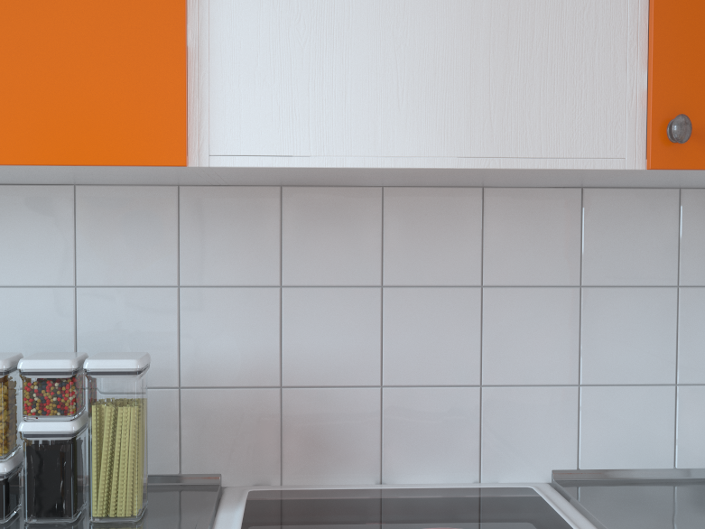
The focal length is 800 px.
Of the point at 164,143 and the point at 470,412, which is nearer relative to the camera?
the point at 164,143

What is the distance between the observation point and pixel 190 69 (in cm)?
110

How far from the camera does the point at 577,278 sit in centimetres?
151

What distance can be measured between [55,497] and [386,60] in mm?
839

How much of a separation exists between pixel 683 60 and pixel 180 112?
710 millimetres

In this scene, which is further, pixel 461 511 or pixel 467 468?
pixel 467 468

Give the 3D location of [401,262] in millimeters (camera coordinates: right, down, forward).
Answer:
(90, -4, 1484)

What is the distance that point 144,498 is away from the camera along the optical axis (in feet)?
4.25

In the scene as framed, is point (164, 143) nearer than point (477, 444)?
Yes

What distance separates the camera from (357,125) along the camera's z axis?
1125 millimetres

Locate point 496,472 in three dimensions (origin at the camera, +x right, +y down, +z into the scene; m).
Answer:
(0.27, 0.39, 1.51)

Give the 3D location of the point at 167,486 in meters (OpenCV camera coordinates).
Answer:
(-0.34, 0.40, 1.44)

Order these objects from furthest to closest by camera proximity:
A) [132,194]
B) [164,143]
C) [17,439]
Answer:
[132,194] > [17,439] > [164,143]

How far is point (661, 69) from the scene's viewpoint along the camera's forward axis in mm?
1143

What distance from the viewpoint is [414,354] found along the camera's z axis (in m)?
1.49

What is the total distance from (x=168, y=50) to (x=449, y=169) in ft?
1.39

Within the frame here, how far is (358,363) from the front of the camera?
148 cm

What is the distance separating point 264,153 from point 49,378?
19.6 inches

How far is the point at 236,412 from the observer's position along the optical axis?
1469 mm

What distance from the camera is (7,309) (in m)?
1.43

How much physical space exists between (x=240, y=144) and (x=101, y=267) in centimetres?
48

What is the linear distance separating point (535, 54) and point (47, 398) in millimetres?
899

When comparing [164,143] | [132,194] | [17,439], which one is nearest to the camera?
[164,143]
